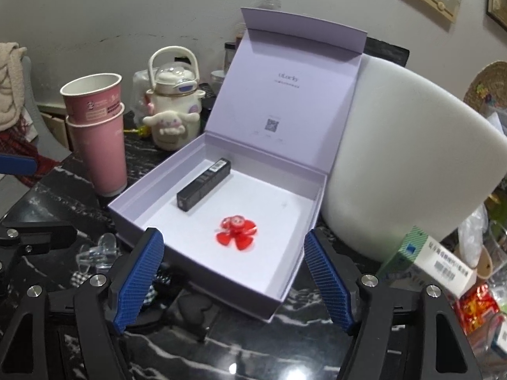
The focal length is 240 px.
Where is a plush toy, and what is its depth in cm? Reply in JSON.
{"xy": [172, 115], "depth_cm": 39.3}
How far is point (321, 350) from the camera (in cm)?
19.0
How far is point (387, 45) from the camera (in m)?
0.31
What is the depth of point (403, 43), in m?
0.43
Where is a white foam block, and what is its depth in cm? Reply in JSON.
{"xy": [414, 154], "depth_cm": 21.3}
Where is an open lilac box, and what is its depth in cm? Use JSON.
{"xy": [145, 189], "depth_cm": 31.6}
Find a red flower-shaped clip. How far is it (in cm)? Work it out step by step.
Pixel: (236, 233)
Edges: (218, 225), (254, 238)
Size in the image = √((254 - 218)² + (238 - 225)²) = 38 px
True size ≈ 5.2 cm
Depth = focal length × true size / size in the image = 240 × 5.2 / 38 = 32.8 cm
